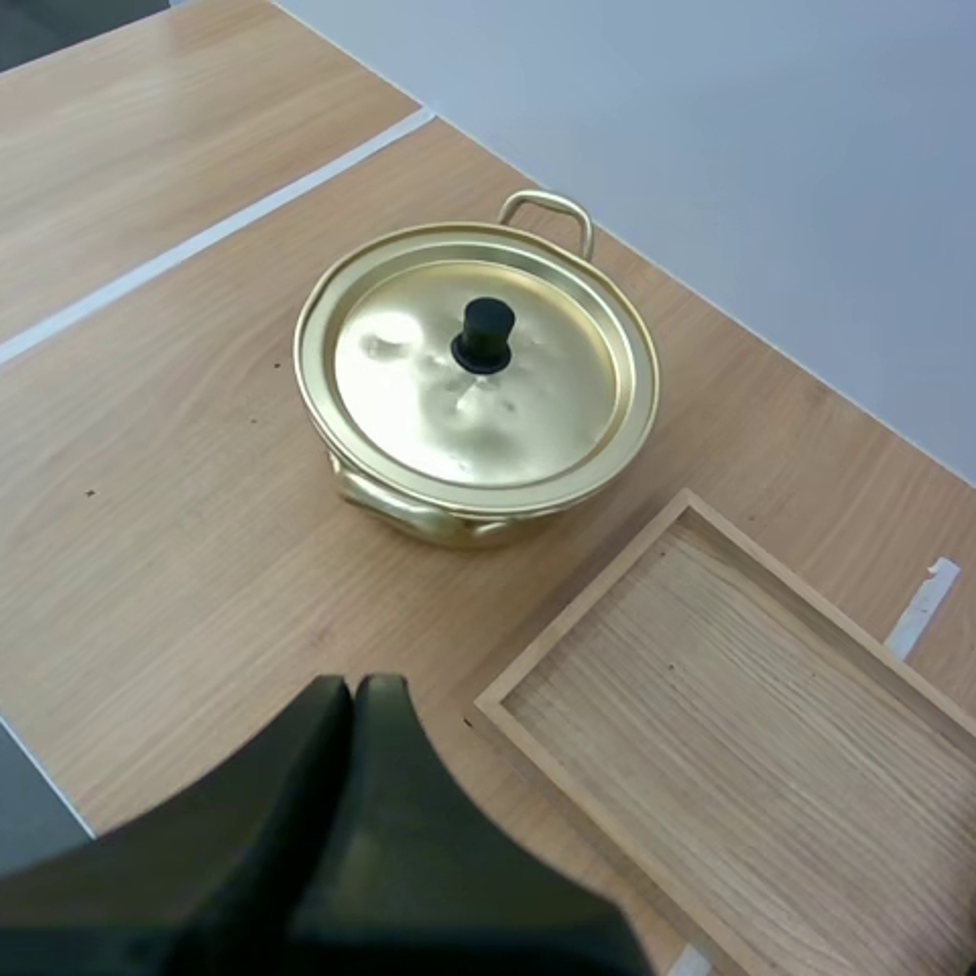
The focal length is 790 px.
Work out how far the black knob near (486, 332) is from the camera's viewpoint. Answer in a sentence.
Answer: From the viewpoint of this photo, the black knob near (486, 332) is 0.340 meters away.
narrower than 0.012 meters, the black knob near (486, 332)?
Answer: No
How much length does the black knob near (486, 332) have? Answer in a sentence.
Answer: The overall length of the black knob near (486, 332) works out to 0.034 meters.
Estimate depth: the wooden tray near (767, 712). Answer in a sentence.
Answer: From the lens, the wooden tray near (767, 712) is about 0.361 meters away.
